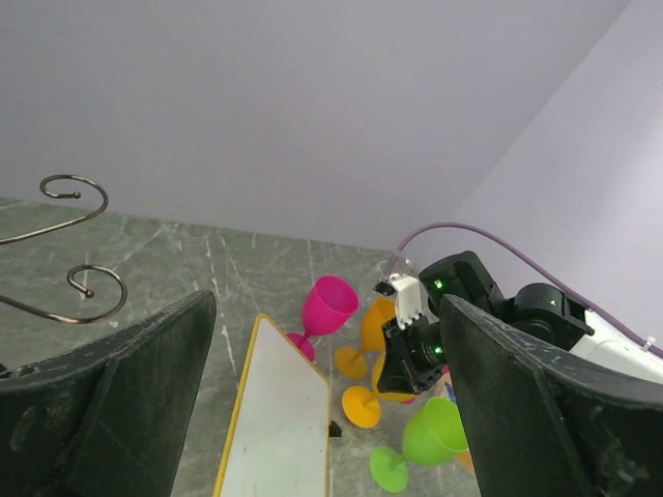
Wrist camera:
Give me the depth of the spot at pixel (x=442, y=116). Report lengths in centimeters.
Answer: About 88.4 cm from the camera.
Is it the case that the spot at pixel (x=327, y=113) is closer to the camera than the spot at pixel (x=373, y=242)?
Answer: yes
Find the depth of the spot at pixel (x=288, y=325). Report lengths in centimeters.
Answer: The camera is 80.4 cm from the spot at pixel (x=288, y=325).
Let me know the depth of the spot at pixel (x=322, y=310). Report lengths in centimeters.
Answer: I'd estimate 65.0 cm.
I want to know how far the spot at pixel (x=128, y=26) is from the camera. Report lengths in centimeters.
Answer: I'd estimate 57.8 cm.
Checking: how far is the spot at pixel (x=489, y=231) from my camera right now? Report lengths in centimeters.
Answer: That's 99.6 cm.
Measure the straight-line distance from the spot at pixel (x=322, y=310) to the spot at pixel (x=442, y=116). Report lengths in centimeters.
Answer: Roughly 52.3 cm.
